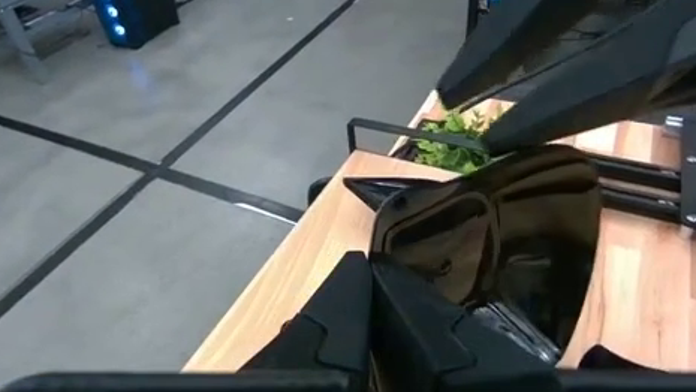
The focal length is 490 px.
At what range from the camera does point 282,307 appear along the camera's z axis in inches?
12.88

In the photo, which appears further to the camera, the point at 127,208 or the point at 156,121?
the point at 156,121

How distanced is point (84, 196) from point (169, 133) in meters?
0.498

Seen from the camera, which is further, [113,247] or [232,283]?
[113,247]

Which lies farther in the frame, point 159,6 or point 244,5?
point 244,5

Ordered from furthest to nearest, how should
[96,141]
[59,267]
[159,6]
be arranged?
[159,6] → [96,141] → [59,267]

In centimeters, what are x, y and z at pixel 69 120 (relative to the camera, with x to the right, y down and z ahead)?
(-148.5, -40.2, 249.9)

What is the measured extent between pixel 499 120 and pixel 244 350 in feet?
0.779

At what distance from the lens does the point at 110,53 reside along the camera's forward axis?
3.057 m

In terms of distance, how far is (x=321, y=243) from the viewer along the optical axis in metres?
0.368

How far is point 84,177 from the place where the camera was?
6.971 feet

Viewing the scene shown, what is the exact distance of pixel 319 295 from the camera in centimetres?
8.2

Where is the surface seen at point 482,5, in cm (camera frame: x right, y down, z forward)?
(61.2, -87.2, 223.6)

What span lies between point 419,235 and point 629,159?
0.572 m

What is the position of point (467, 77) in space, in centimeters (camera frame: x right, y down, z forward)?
(2.8, -2.8, 11.5)

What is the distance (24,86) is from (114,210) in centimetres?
154.4

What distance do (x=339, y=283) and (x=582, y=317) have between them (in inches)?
17.72

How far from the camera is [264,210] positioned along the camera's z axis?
6.123 ft

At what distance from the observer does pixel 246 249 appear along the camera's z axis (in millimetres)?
1730

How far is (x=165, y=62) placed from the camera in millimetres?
2887

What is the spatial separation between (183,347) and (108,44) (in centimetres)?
254.2

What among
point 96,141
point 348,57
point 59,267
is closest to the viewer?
point 59,267

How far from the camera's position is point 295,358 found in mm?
61
